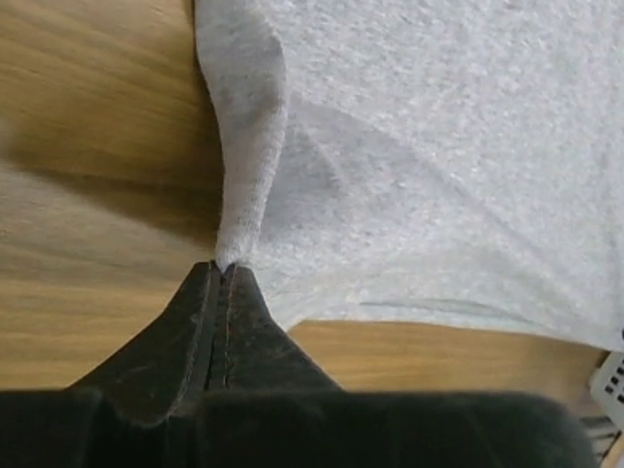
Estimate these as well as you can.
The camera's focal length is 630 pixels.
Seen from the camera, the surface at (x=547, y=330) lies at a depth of four hundred eighty millimetres.
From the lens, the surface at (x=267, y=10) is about one hundred ninety-nine millimetres away.
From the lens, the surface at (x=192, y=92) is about one hundred ninety-nine millimetres away.
